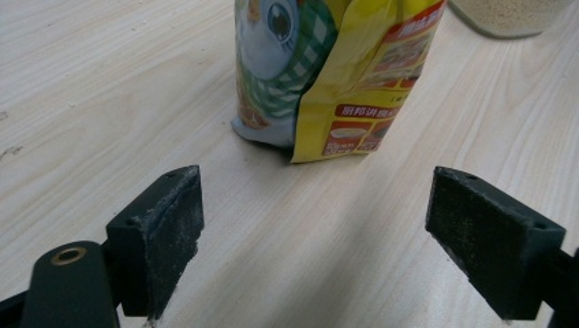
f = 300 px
If I'm looking through this camera, how far away is the crinkly glossy pouch @ (328, 75)? No need to be exact. Answer: about 90 mm
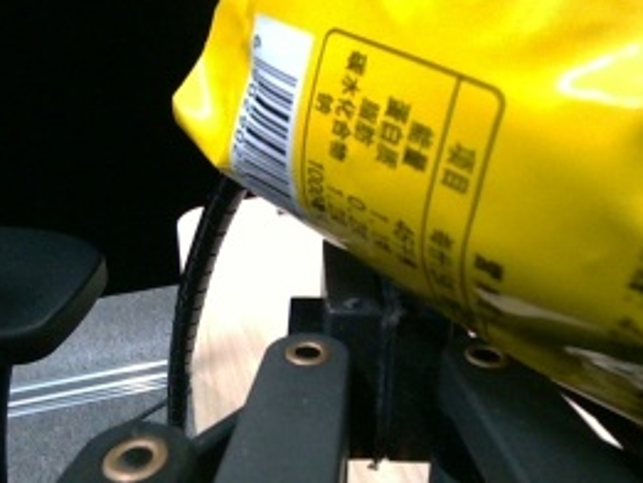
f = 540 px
If I'm looking through this camera, how far away is the point at (65, 292)? No need to be exact. Answer: about 252 mm
